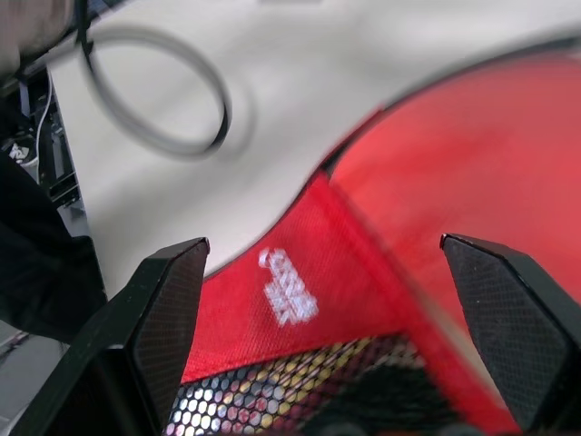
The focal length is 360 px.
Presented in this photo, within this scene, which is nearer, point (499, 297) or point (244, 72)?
point (499, 297)

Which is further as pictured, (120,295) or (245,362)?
(245,362)

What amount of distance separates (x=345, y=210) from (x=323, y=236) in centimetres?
1.8

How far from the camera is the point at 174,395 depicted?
76mm

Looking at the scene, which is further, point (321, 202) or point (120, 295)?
point (321, 202)

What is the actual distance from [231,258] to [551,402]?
149 mm

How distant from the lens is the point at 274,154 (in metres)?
0.228

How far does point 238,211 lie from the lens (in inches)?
8.35

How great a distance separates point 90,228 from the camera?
250 millimetres

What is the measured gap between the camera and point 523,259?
0.077 meters

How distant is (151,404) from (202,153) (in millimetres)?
205

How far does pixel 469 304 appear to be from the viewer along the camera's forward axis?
0.090 meters

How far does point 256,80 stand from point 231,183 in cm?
9.6

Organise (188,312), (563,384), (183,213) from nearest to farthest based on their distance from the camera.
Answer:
(563,384) → (188,312) → (183,213)

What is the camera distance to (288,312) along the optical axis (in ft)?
0.514

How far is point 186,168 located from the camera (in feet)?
0.817

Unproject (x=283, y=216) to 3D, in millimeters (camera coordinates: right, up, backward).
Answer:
(-1, 1, -190)

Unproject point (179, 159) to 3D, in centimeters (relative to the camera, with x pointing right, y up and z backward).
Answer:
(-7.6, 4.2, -25.5)

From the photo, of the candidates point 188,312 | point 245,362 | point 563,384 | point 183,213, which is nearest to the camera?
point 563,384

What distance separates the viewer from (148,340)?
0.063 m

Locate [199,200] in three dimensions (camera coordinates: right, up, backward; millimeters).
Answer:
(-56, 12, -231)

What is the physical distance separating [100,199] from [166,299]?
0.221m

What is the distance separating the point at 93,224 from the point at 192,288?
7.74 inches
